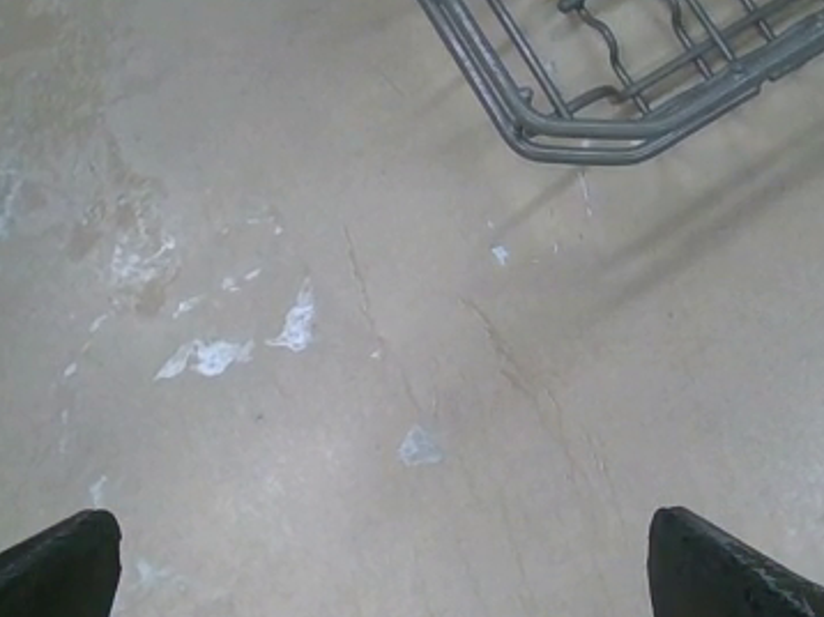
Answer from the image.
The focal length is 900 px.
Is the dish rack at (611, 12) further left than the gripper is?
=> No
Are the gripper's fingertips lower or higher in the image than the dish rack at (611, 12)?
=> In the image, the gripper's fingertips appear lower than the dish rack at (611, 12).
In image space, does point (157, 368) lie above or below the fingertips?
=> Point (157, 368) appears above the fingertips in the frame.
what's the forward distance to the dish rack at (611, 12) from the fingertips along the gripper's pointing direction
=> 27 cm from the fingertips.
